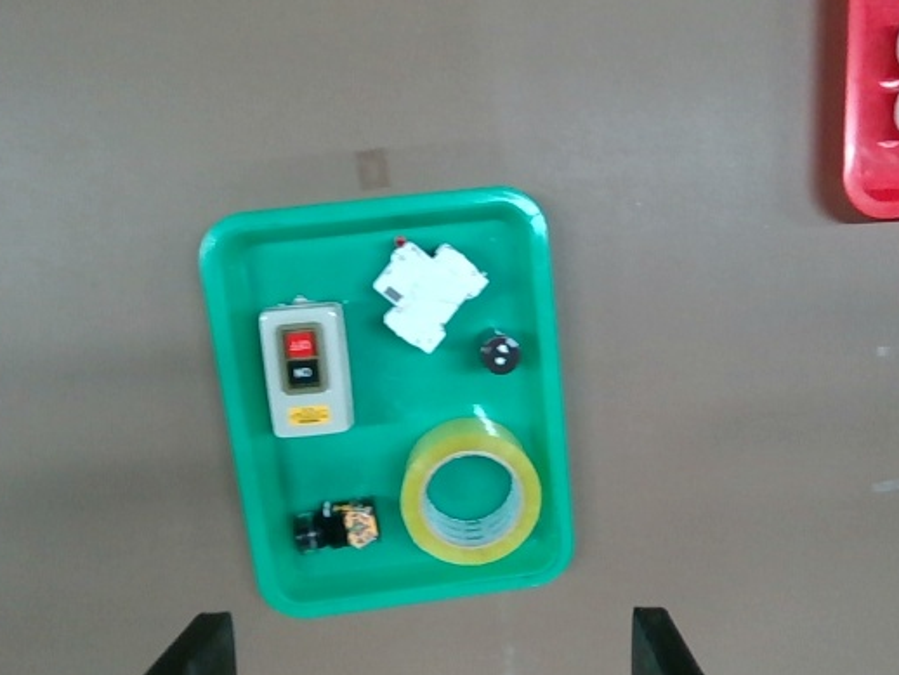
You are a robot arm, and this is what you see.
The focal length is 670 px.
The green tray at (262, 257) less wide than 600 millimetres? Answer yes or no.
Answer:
yes
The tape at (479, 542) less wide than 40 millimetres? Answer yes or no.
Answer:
no
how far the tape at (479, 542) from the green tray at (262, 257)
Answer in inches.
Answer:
Approximately 11.3 inches.
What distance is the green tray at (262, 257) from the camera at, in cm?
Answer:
The depth is 52.8 centimetres.
